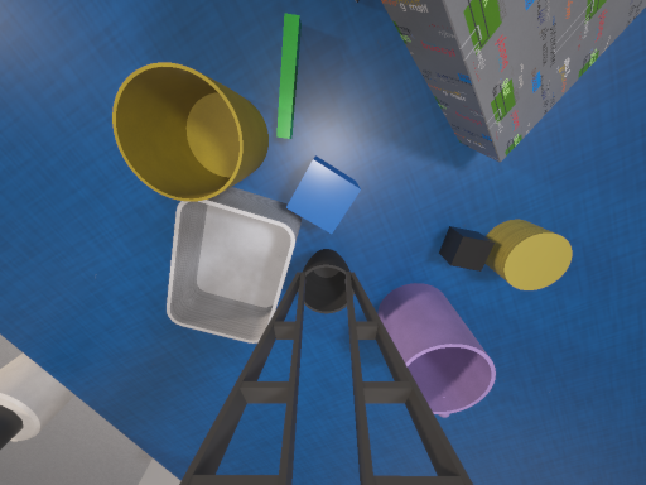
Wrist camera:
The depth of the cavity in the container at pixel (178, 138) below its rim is 7 cm.
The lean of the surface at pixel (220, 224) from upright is 90 degrees.
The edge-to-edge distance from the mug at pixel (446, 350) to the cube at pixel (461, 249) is 3 cm.
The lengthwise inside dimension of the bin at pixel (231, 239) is 11 cm.
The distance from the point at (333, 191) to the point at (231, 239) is 11 cm.
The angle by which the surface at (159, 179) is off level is 89 degrees.
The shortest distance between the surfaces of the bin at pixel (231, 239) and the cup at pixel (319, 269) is 1 cm.
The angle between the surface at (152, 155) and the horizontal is 89 degrees.
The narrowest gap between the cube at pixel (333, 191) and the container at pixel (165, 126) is 3 cm.
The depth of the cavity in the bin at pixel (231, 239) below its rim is 5 cm.
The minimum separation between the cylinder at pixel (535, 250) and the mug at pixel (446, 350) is 5 cm.
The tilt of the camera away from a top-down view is 22 degrees.
